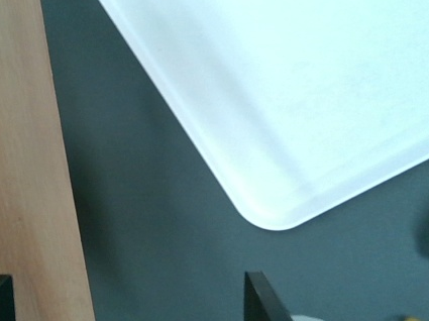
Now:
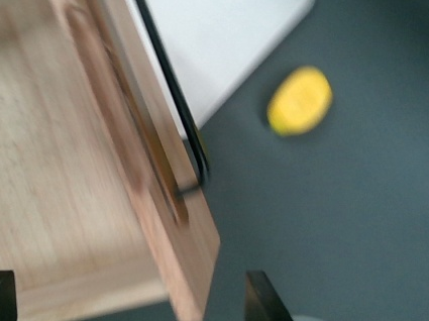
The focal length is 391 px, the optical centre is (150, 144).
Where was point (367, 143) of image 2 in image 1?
out of view
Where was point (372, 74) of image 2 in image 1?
out of view
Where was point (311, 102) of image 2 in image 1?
out of view
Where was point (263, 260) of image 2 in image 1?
out of view
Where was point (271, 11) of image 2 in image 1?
out of view
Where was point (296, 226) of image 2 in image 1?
out of view
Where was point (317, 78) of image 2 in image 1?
out of view
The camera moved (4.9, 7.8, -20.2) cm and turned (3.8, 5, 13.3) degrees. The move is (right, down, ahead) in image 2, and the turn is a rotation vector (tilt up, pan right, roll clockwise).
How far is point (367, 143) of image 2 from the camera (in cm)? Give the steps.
Same point in image 1: out of view, so can't triangulate
Estimated depth ≈ 47.5 cm
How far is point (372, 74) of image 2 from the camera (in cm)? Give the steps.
Same point in image 1: out of view, so can't triangulate
Estimated depth ≈ 46.1 cm
